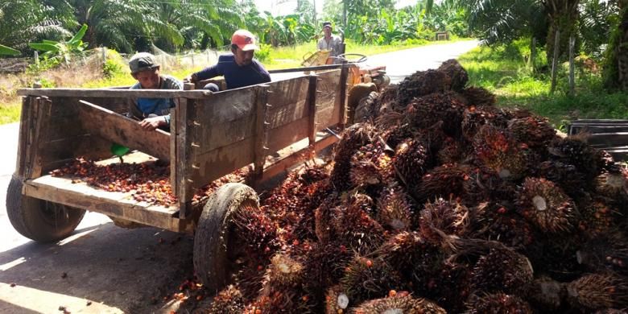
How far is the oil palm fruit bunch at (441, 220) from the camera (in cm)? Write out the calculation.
Edge pixels: (419, 219), (468, 219)
Physical size ≈ 32.0 cm
Size in pixels = 468 - 419 = 49 px
Focal length ≈ 480 px
Distance from the camera = focal length · physical size / size in pixels = 480 · 32.0 / 49 = 313.5 cm
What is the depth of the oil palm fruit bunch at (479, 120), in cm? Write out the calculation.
Edge pixels: (461, 132), (506, 114)
Physical size ≈ 39.8 cm
Size in pixels = √((506 - 461)² + (132 - 114)²) = 48 px
Distance from the camera = focal length · physical size / size in pixels = 480 · 39.8 / 48 = 398.0 cm
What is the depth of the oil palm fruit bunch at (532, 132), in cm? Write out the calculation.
Edge pixels: (514, 118), (545, 149)
Physical size ≈ 33.7 cm
Size in pixels = √((545 - 514)² + (149 - 118)²) = 44 px
Distance from the camera = focal length · physical size / size in pixels = 480 · 33.7 / 44 = 367.6 cm
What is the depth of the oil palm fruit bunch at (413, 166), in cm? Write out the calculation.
Edge pixels: (410, 138), (410, 187)
Physical size ≈ 38.5 cm
Size in pixels = 187 - 138 = 49 px
Distance from the camera = focal length · physical size / size in pixels = 480 · 38.5 / 49 = 377.1 cm
